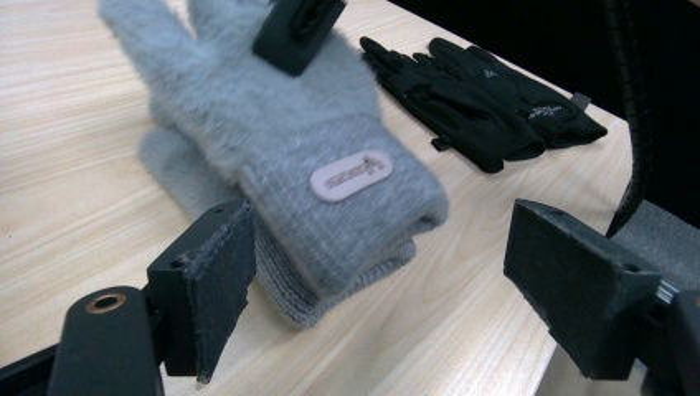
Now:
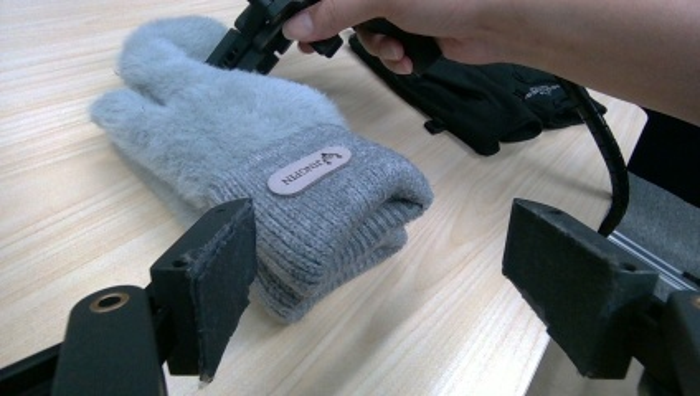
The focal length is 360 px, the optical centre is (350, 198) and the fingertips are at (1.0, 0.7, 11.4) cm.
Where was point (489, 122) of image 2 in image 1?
[493, 141]
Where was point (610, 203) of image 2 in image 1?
[611, 223]
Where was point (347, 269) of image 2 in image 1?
[358, 279]
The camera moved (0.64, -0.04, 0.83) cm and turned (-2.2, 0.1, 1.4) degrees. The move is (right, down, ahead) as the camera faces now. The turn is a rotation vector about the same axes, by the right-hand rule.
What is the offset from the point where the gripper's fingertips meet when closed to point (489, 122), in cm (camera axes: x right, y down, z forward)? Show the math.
Match in image 1: (493, 141)
Lens distortion: small
Without the rotation = (493, 141) rotated by (2.2, -0.1, -1.4) degrees = (492, 123)
Parallax in x = 492 - 489 = 3 px, too small to triangulate
Depth by eye ≈ 29.6 cm
Right of the camera = (x - centre x) * depth / focal length = (489 - 350) * 29.6 / 360 = 11.4 cm
Down from the camera = (y - centre y) * depth / focal length = (122 - 198) * 29.6 / 360 = -6.2 cm
Offset = (right, down, depth) - fingertips = (11.4, -6.2, 29.6) - (1.0, 0.7, 11.4) = (10.4, -6.9, 18.2) cm
Between the fingers? no
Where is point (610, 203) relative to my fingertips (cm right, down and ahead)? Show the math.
Match in image 1: (611, 223)
Lens distortion: small
Without the rotation = (611, 223) rotated by (2.2, -0.1, -1.4) degrees = (610, 203)
Parallax in x = 610 - 610 = 0 px, too small to triangulate
Depth by eye ≈ 27.3 cm
Right of the camera ≈ 19.9 cm
Down from the camera ≈ 0.4 cm
Offset = (right, down, depth) - fingertips = (19.9, 0.4, 27.3) - (1.0, 0.7, 11.4) = (18.9, -0.3, 15.9) cm
Between the fingers? no
